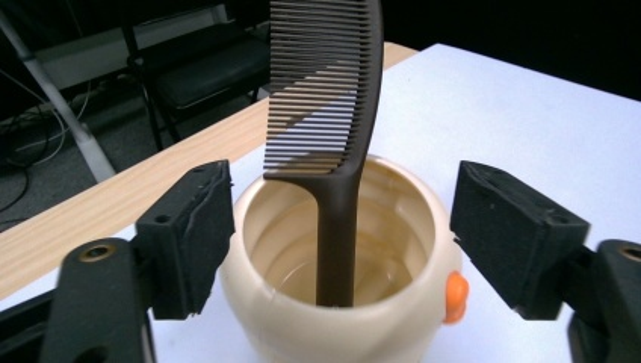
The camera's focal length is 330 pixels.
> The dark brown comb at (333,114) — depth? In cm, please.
9.9
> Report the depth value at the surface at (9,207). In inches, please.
45.6
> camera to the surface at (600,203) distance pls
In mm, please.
260
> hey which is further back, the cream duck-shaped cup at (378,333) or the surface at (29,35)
surface at (29,35)
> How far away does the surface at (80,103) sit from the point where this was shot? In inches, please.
59.2
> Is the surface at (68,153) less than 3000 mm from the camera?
yes
